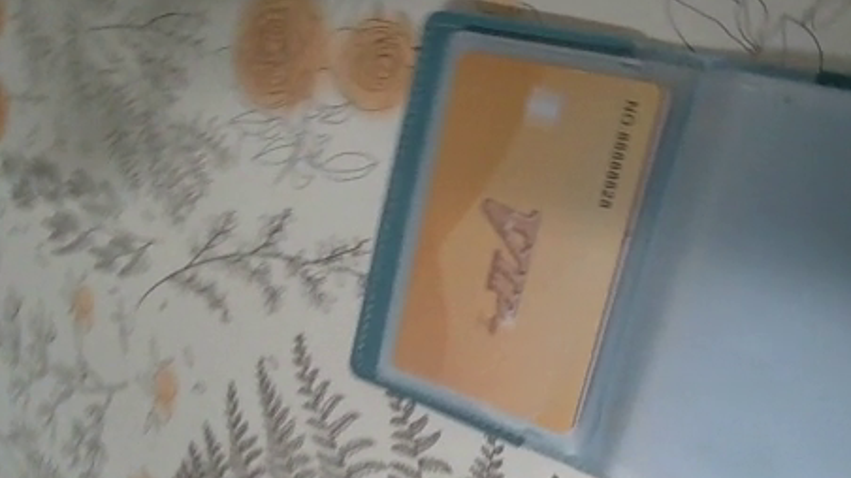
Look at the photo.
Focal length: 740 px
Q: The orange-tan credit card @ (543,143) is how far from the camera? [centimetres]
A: ~17.7 cm.
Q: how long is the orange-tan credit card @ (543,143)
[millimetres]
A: ~85 mm.
